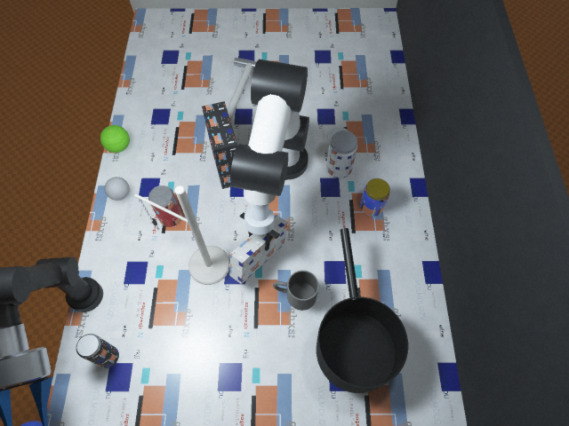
Operator: Is the mug seen at [300, 289] less than 2m out from the lens?
A: No
B: Yes
Robot: B
Operator: If I'm looking through this camera, how far away is the jar seen at [341, 153]?
A: 4.8m
B: 1.2m
C: 2.4m
Robot: B
Operator: how far away is the hammer seen at [241, 82] from the camera in this shot
A: 0.3m
B: 1.5m
C: 0.9m
D: 0.5m
Robot: B
Operator: How far is the spot at [56, 285] from me, looking through this camera?
A: 1.0m
B: 0.6m
Robot: A
Operator: Of the spot at [480, 24] and the ball seen at [116, 188], which lies nearer to the camera?
A: the spot at [480, 24]
B: the ball seen at [116, 188]
Robot: A
Operator: Could you estimate how far the spot at [123, 253] is from the camera?
A: 0.3m
B: 1.2m
C: 0.6m
D: 0.1m
Robot: B
